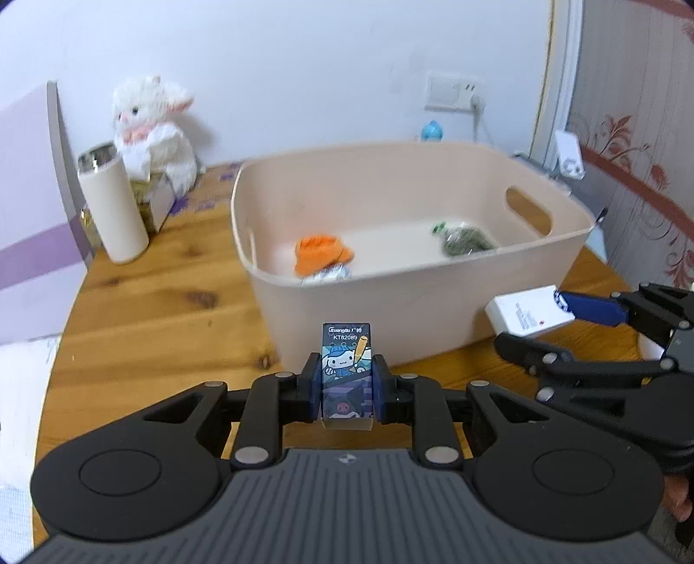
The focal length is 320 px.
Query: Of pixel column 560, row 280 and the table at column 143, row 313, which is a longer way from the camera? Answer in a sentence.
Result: For pixel column 560, row 280 versus the table at column 143, row 313, the deeper object is the table at column 143, row 313.
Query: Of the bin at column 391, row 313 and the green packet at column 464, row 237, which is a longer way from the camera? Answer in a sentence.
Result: For the bin at column 391, row 313 versus the green packet at column 464, row 237, the deeper object is the green packet.
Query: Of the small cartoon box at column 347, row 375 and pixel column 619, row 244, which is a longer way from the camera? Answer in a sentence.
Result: For the small cartoon box at column 347, row 375 versus pixel column 619, row 244, the deeper object is pixel column 619, row 244.
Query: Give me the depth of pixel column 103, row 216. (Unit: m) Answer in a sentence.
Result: Relative to the camera, pixel column 103, row 216 sits at a depth of 0.308 m.
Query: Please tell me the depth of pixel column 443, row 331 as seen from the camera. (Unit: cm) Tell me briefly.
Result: Pixel column 443, row 331 is at a depth of 22.6 cm.
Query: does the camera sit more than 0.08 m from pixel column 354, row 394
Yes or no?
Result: yes
